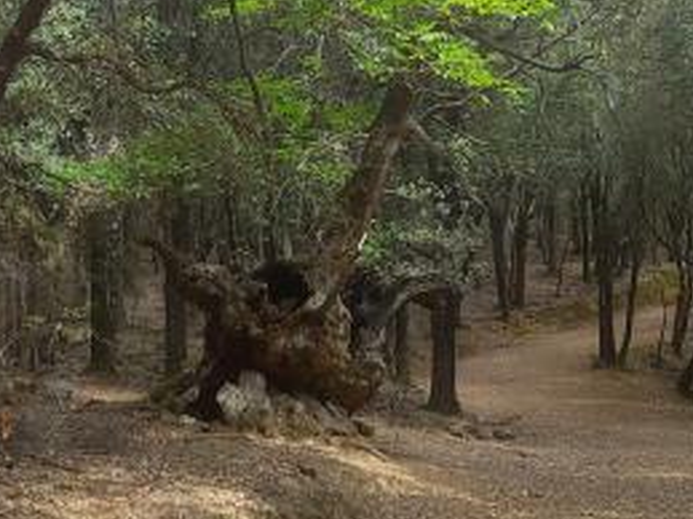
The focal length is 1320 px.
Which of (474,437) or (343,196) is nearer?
(343,196)

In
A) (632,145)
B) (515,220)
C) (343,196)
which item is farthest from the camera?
(515,220)

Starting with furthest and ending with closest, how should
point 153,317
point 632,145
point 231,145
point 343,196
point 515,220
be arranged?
point 515,220
point 153,317
point 632,145
point 343,196
point 231,145

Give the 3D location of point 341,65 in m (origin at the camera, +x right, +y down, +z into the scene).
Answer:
(-0.08, -2.84, 19.28)

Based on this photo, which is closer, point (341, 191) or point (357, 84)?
point (341, 191)

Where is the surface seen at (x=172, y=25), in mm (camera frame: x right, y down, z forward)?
(-2960, -3980, 22345)

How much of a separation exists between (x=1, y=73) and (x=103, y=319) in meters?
12.7

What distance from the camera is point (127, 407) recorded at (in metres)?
16.4

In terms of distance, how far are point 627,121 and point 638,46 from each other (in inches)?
143

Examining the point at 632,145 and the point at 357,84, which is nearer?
the point at 357,84

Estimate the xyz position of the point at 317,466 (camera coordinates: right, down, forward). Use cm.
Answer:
(-31, 218, 1389)

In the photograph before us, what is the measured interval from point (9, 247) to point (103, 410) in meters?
2.91

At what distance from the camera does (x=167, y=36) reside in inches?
845

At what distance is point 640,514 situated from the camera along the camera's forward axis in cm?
1488

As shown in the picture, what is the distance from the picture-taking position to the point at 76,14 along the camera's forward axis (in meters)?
18.2

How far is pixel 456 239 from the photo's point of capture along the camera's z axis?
20.9m

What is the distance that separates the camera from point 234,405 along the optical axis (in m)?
15.4

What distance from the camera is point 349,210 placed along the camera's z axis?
16678 millimetres

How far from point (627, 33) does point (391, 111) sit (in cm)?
693

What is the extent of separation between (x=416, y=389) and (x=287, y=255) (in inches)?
390

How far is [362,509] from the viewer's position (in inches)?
519

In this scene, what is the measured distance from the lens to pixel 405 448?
17.5 m

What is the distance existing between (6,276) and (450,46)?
663cm
